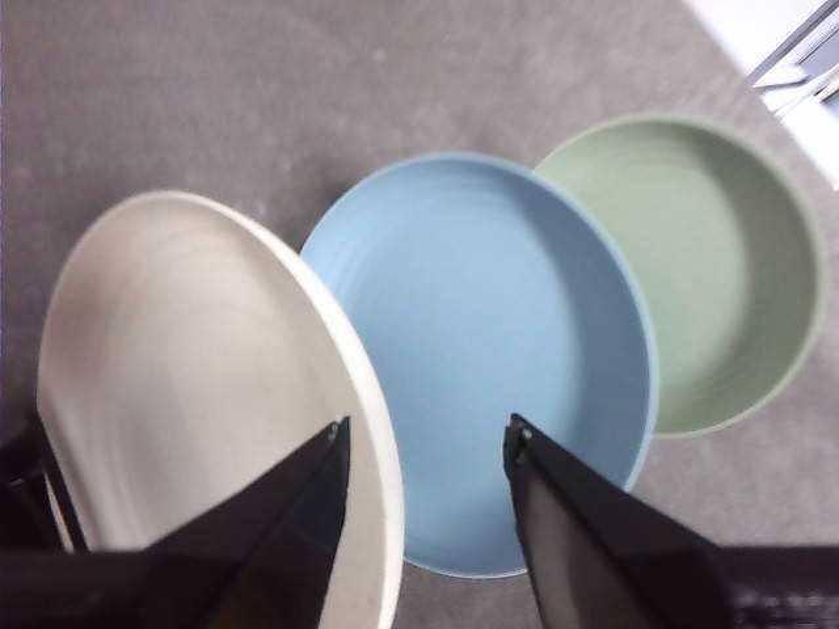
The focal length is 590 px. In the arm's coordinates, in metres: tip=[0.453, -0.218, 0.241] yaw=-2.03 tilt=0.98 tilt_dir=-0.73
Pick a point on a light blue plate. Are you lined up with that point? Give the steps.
Light blue plate: at (490, 302)
Going straight down, the gripper lands at: (389, 473)
Offset right in the picture ≈ 0.073 m
Offset up in the picture ≈ 0.117 m
Picture right, in the arm's axes = (cos(yaw), sin(yaw)) = (cos(-2.03), sin(-2.03)) = (-0.443, -0.896)
Picture up, in the arm's axes = (-sin(yaw), cos(yaw)) = (0.896, -0.443)
Move = offset right · picture right + offset up · picture up = 0.073 · (-0.443, -0.896) + 0.117 · (0.896, -0.443) = (0.072, -0.117) m
New position = tip + move = (0.453, -0.218) + (0.072, -0.117) = (0.525, -0.335) m
Length of the move = √(0.072² + (-0.117)²) = 0.137 m
Lined up (within 0.02 m)? 0.137 ≥ 0.02, so no
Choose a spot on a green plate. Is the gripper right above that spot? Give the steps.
Green plate: at (717, 239)
Going straight down, the gripper lands at: (389, 473)
Offset right in the picture ≈ 0.219 m
Offset up in the picture ≈ 0.185 m
Picture right, in the arm's axes = (cos(yaw), sin(yaw)) = (cos(-2.03), sin(-2.03)) = (-0.443, -0.896)
Picture up, in the arm's axes = (-sin(yaw), cos(yaw)) = (0.896, -0.443)
Move = offset right · picture right + offset up · picture up = 0.219 · (-0.443, -0.896) + 0.185 · (0.896, -0.443) = (0.069, -0.278) m
New position = tip + move = (0.453, -0.218) + (0.069, -0.278) = (0.522, -0.496) m
Length of the move = √(0.069² + (-0.278)²) = 0.286 m
Lined up (within 0.02 m)? 0.286 ≥ 0.02, so no
